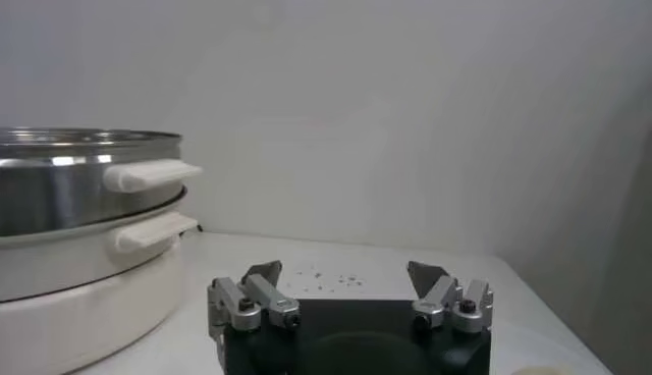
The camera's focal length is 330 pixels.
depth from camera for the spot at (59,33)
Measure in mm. 692 millimeters
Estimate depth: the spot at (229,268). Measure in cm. 55.5 centimeters
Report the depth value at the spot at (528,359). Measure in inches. 14.6 inches
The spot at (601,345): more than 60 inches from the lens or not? no
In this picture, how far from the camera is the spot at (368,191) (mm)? 666 millimeters
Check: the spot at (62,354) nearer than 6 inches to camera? no
